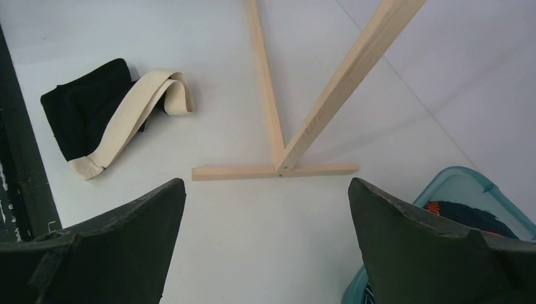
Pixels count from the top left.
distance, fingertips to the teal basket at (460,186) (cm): 42.8
